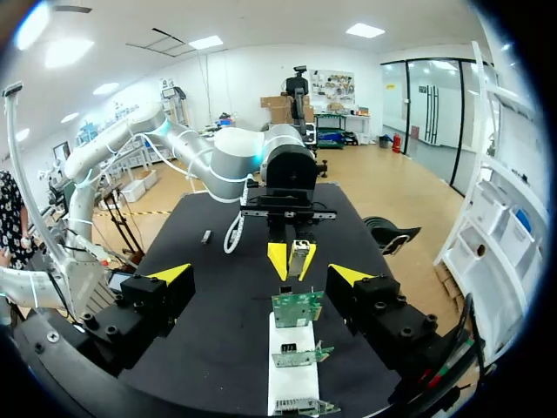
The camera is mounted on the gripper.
* **sensor-to-pixel 365,252 distance:** 0.414 metres
* **sensor-to-module at 300,256 distance:** 0.160 metres
* **sensor-to-pixel 364,289 distance:** 0.064 metres
